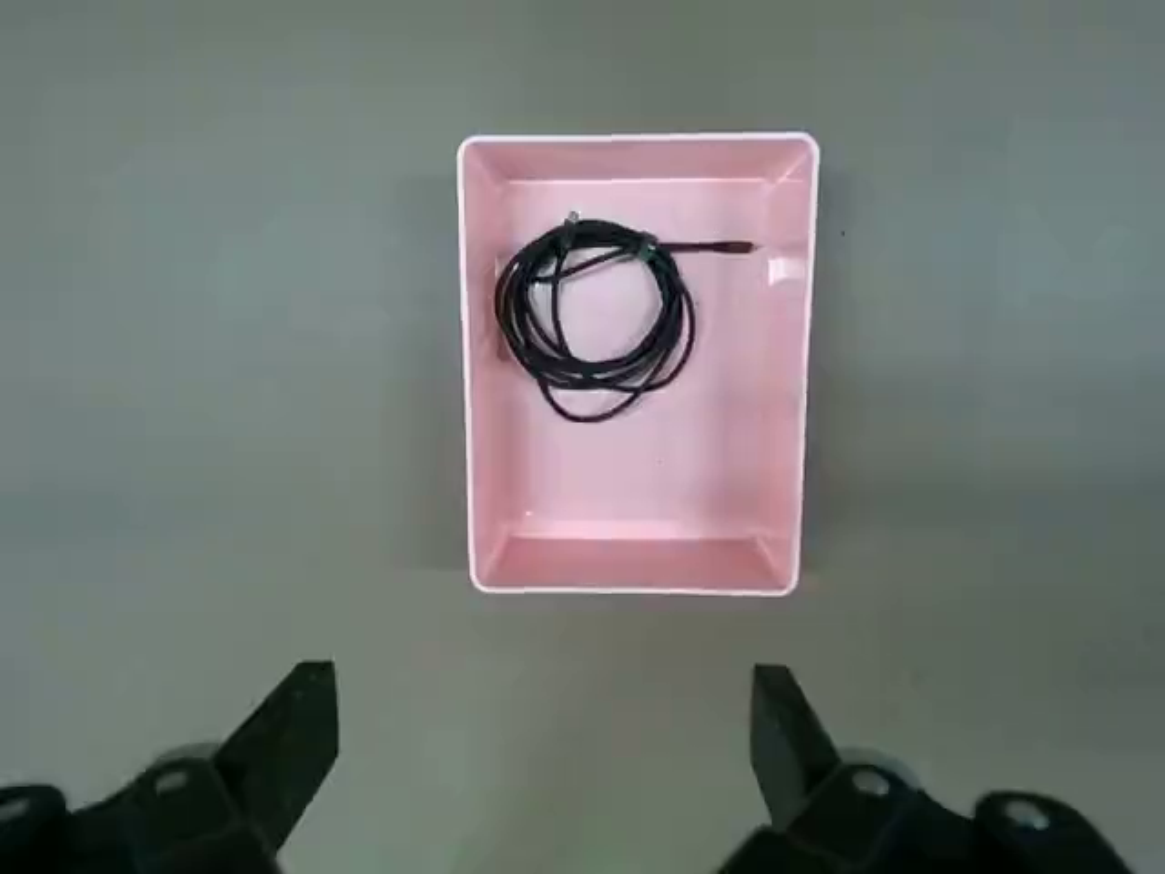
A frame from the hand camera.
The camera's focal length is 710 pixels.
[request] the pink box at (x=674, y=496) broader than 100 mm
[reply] yes
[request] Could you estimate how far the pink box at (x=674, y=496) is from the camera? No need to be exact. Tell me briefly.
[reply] Depth: 611 mm.
